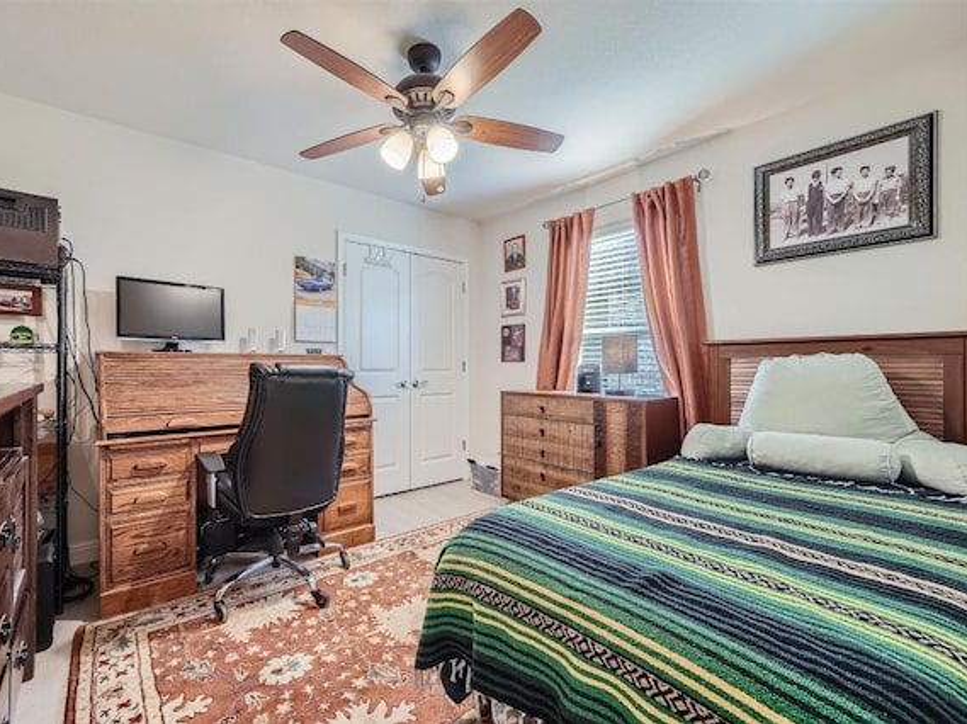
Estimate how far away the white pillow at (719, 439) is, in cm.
208.6
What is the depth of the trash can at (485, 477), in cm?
394.7
